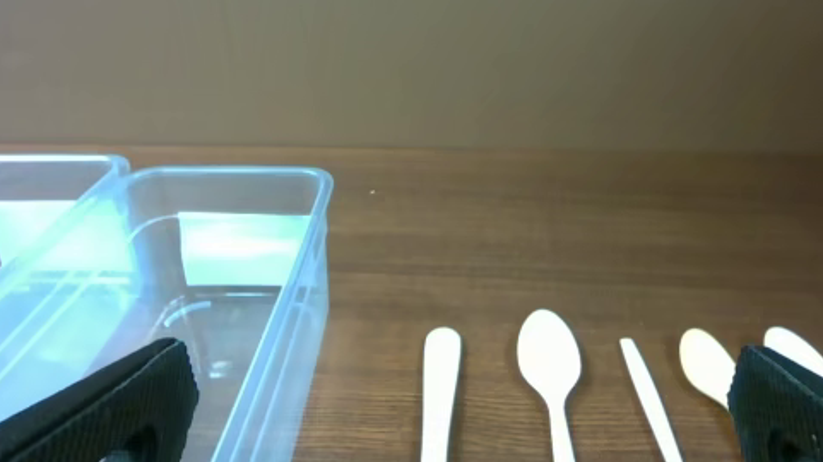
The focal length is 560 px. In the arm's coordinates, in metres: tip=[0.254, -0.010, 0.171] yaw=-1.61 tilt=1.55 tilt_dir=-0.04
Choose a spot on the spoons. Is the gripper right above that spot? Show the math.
Spoons: at (551, 363)
Where the gripper would land: below the picture
Gap right in the picture ≈ 0.059 m
Gap up in the picture ≈ 0.182 m
Picture right, in the arm's axes = (cos(yaw), sin(yaw)) = (cos(-1.61), sin(-1.61)) = (-0.039, -0.999)
Picture up, in the arm's axes = (-sin(yaw), cos(yaw)) = (0.999, -0.039)
Move = gap right × picture right + gap up × picture up = 0.059 × (-0.039, -0.999) + 0.182 × (0.999, -0.039) = (0.180, -0.066) m
Target = tip + move = (0.254, -0.010) + (0.180, -0.066) = (0.434, -0.076) m
Length of the move = √(0.180² + (-0.066)²) = 0.192 m
Lined up (within 0.02 m)? 0.192 ≥ 0.02, so no
